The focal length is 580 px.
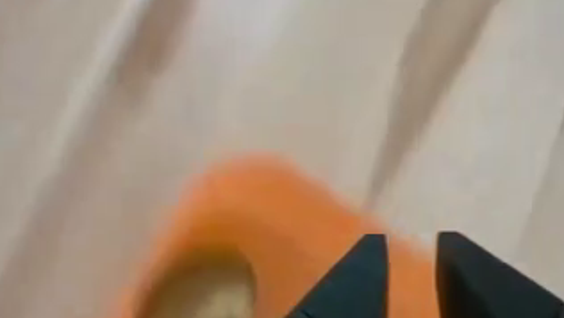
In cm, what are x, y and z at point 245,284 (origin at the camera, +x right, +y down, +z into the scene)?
(-1.2, 4.5, 20.9)

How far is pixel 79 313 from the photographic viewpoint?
19.7 centimetres

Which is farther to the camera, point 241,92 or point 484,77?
point 484,77

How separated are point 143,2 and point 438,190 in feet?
0.426

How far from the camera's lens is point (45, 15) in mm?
200

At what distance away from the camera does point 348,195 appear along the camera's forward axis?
0.219 m

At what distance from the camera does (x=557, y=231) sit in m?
0.239

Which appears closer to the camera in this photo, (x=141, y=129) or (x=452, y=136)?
(x=141, y=129)

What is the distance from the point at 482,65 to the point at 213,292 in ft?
0.463

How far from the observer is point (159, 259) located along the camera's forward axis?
0.203 meters

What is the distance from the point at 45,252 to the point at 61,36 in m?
0.070

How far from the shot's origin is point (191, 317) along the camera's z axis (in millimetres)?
204

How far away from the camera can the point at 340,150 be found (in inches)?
8.65

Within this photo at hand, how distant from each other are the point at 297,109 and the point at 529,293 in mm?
150

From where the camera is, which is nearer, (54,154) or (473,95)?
(54,154)

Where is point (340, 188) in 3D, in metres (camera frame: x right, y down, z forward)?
(0.023, 0.011, 0.219)

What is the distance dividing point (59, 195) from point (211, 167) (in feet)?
0.160

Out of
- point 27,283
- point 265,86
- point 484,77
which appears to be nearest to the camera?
point 27,283

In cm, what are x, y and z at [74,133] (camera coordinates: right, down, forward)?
(-6.7, -0.8, 20.0)

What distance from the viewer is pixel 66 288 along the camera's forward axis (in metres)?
0.196

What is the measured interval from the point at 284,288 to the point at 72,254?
0.072 metres

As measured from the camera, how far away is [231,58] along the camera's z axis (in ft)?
0.698

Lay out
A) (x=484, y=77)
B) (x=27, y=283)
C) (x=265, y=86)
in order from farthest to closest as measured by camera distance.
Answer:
(x=484, y=77) > (x=265, y=86) > (x=27, y=283)
